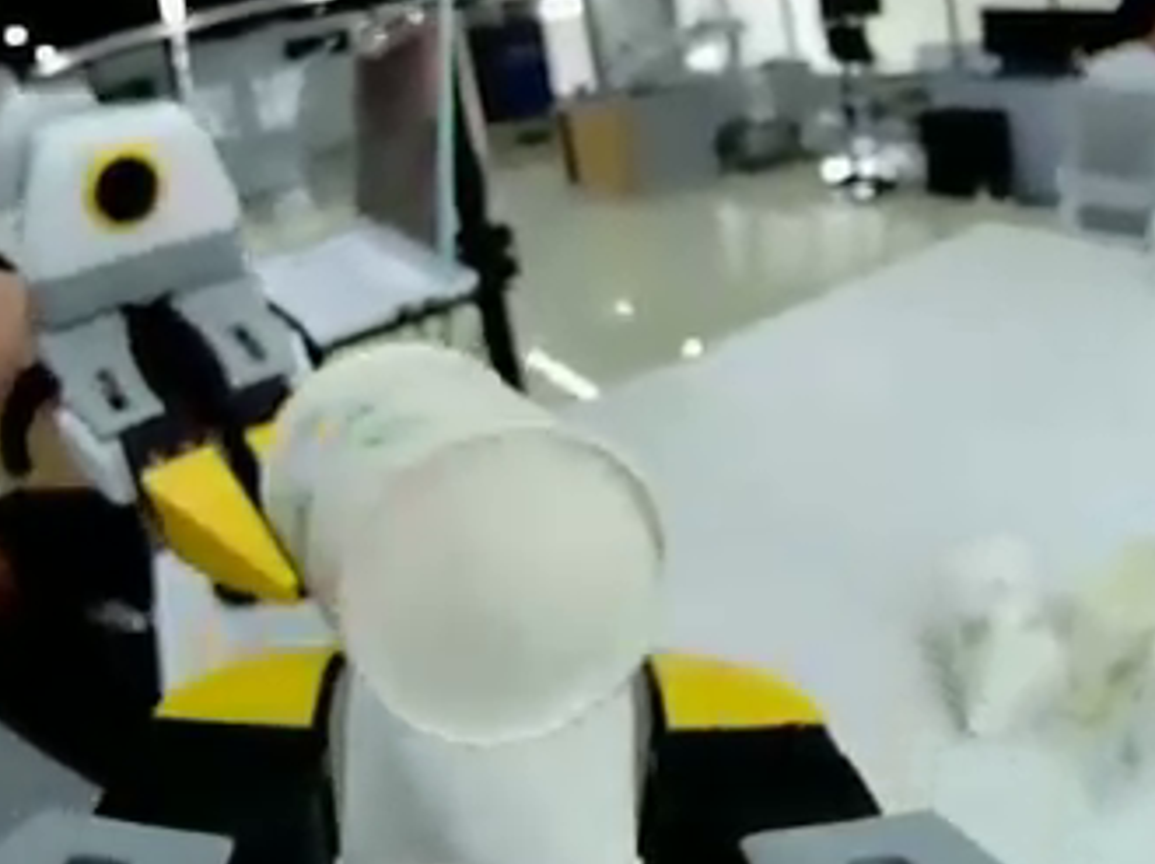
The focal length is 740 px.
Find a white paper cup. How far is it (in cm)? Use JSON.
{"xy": [481, 547], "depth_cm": 10.4}
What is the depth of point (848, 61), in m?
4.19
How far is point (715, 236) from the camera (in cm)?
407.8
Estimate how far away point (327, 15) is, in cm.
519.9
